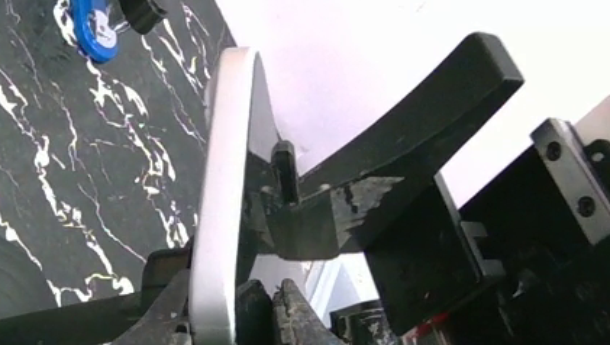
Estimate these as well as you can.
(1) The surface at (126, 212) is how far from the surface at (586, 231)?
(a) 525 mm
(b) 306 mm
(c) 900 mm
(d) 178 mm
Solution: (b) 306 mm
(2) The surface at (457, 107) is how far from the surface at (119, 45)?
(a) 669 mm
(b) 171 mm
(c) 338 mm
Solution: (c) 338 mm
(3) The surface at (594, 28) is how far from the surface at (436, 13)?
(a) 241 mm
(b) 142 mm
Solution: (b) 142 mm
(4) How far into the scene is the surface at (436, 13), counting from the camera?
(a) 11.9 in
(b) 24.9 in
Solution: (b) 24.9 in
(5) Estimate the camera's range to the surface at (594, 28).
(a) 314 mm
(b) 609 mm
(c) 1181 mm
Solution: (b) 609 mm
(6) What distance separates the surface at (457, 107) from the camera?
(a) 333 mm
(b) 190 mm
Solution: (b) 190 mm
